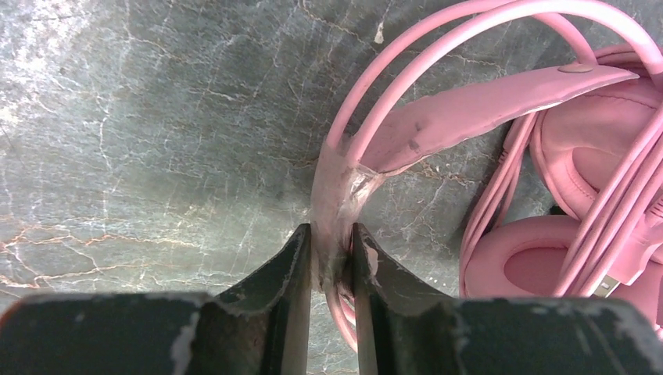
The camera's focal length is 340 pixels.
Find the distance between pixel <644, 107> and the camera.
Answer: 0.129 m.
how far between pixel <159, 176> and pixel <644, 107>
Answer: 0.188 m.
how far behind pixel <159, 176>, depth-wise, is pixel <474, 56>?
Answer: 0.038 m.
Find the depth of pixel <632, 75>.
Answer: 0.125 m.
